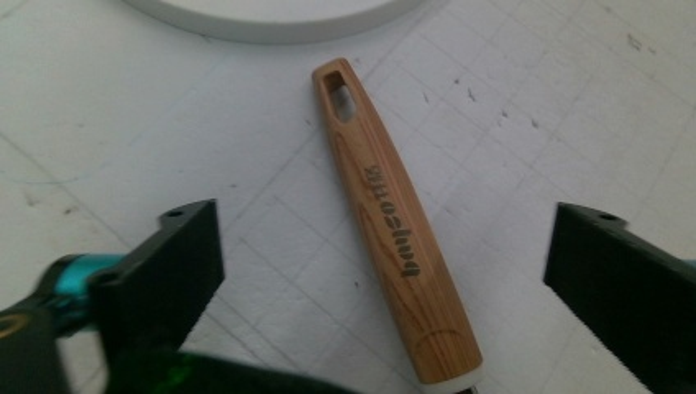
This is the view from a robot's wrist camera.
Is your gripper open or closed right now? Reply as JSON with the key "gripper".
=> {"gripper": "open"}
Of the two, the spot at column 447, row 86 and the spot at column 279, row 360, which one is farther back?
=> the spot at column 447, row 86
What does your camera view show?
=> A wood-look handle with dark lettering and a hole at one end lies on a scuffed white surface marked with faint lines, between two black gripper jaws, with the edge of a round white object behind it.
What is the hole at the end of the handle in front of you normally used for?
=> It is normally used for hanging the tool on a hook.
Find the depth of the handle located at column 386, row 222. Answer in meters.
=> 0.116 m
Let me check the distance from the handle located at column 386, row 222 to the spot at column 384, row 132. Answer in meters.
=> 0.034 m
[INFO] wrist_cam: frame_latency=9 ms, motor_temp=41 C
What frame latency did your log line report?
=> 9 ms
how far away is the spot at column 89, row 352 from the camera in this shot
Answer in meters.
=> 0.099 m
